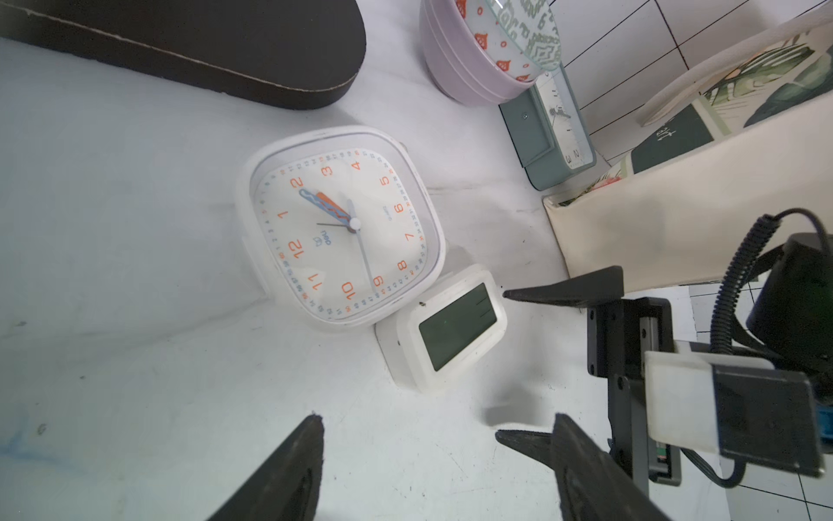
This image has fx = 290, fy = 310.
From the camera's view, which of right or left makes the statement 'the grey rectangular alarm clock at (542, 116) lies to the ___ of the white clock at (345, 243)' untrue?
left

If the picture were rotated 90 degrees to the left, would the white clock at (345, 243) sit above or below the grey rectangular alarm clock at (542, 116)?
below

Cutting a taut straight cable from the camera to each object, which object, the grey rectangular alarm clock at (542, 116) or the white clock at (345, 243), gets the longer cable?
the grey rectangular alarm clock

